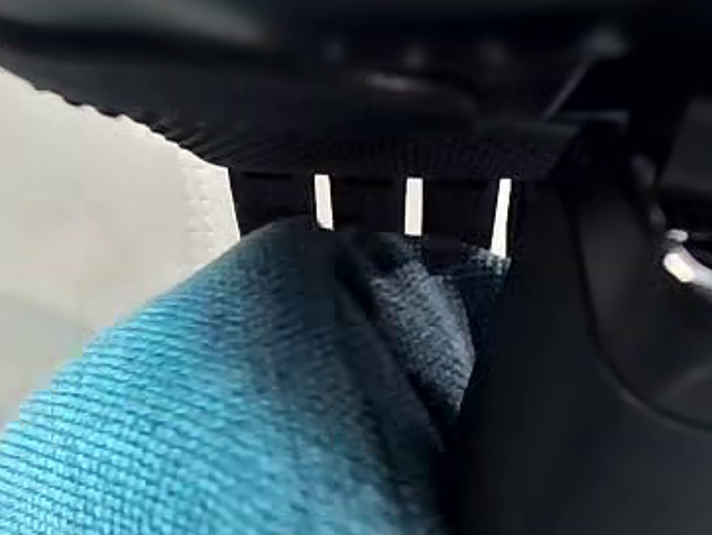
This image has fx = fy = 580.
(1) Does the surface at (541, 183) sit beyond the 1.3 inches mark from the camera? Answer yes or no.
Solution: yes
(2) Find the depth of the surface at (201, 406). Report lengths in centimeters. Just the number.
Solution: 6.8
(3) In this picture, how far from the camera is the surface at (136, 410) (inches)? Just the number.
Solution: 2.8
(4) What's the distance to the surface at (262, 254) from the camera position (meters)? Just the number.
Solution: 0.084
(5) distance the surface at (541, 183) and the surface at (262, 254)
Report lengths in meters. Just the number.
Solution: 0.039
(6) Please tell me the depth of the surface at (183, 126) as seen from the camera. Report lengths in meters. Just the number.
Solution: 0.068
